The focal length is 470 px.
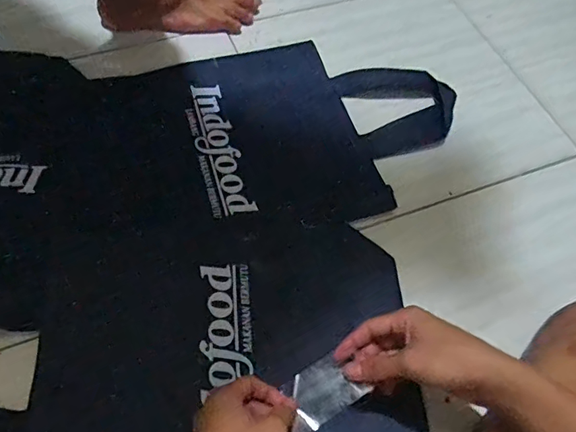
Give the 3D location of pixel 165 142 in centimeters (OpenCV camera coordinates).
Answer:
(-16.4, -9.8, 62.4)

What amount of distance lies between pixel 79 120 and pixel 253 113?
0.772 feet

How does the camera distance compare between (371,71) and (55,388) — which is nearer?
(55,388)

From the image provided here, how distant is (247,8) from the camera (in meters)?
0.76

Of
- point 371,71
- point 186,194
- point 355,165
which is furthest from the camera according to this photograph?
point 371,71

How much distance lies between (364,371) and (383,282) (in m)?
0.15

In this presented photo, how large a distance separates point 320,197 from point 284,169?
0.204ft

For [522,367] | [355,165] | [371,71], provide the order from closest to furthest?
[522,367], [355,165], [371,71]

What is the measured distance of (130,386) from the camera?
471 millimetres

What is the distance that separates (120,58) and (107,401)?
48.1cm

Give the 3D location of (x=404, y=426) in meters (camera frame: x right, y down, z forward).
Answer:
(0.118, 0.214, 0.485)

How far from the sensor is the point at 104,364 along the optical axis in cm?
47.4

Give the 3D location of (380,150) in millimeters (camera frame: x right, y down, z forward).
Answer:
(127, -91, 663)

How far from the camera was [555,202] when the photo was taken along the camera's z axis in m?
0.64

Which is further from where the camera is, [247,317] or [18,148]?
[18,148]

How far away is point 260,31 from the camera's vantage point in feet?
2.47

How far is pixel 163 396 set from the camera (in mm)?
471

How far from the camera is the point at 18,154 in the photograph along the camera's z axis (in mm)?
588

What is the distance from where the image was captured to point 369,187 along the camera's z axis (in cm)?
63.4

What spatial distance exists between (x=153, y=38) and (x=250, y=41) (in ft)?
0.49

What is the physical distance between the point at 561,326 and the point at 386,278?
7.01 inches

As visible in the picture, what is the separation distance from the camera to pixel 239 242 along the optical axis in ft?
1.83

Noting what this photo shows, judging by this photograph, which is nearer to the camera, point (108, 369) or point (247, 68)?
point (108, 369)
